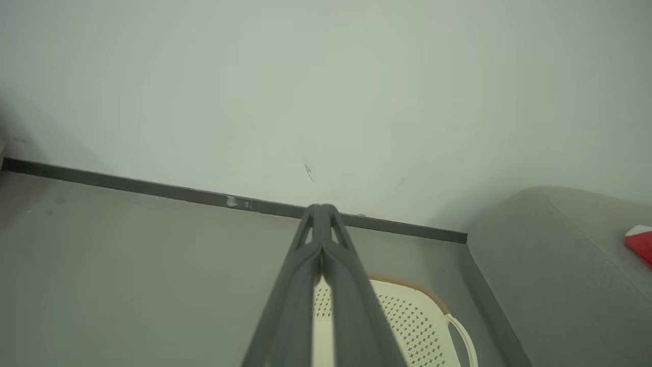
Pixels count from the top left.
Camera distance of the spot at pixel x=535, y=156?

0.622 m

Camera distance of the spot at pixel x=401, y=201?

0.717 m

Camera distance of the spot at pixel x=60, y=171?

0.640 m

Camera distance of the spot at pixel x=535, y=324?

0.440 m

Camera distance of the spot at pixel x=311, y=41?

0.465 m

